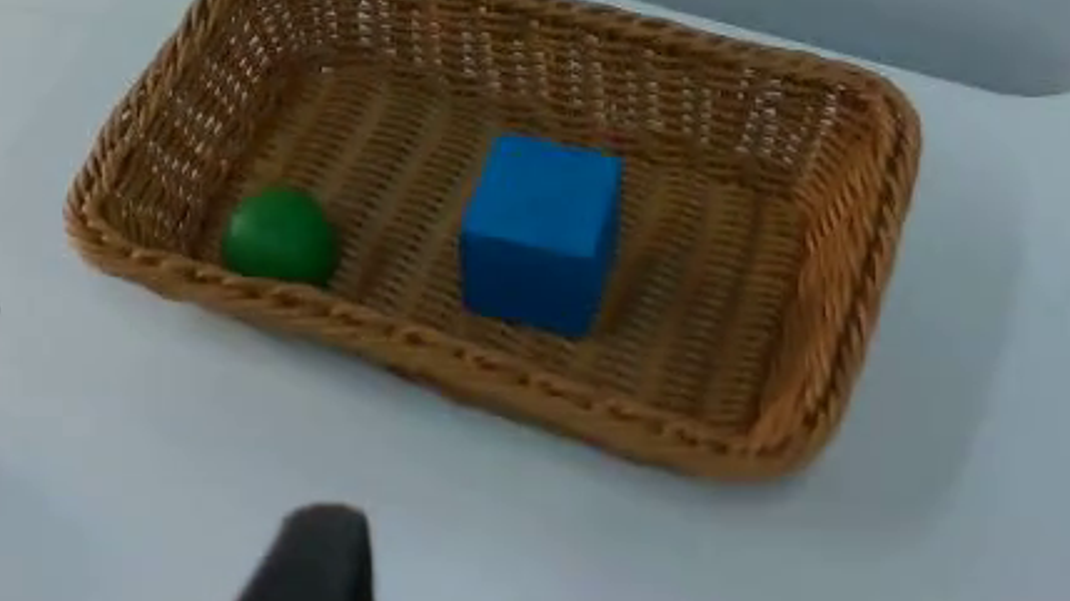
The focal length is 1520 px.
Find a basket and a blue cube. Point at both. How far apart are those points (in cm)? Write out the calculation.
Basket: pixel (337, 68), depth ≈ 67.5 cm
Blue cube: pixel (537, 243), depth ≈ 53.9 cm
Offset in the image plane ≈ 10.9 cm
Depth offset = 67.5 - 53.9 = 13.6 cm
Straight-line distance = √(offset in the image plane² + depth offset²) = √(10.9² + 13.6²) = 17.4 cm
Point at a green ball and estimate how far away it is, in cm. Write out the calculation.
Pixel: (278, 230)
Edge pixels: (227, 225), (336, 240)
Apparent size = √((336 - 227)² + (240 - 225)²) = 110 px
Physical size ≈ 4.1 cm
Distance = focal length × physical size / apparent size = 1520 × 4.1 / 110 = 56.7 cm
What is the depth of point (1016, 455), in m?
0.551
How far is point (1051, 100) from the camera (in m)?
0.672
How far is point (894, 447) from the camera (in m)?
0.555
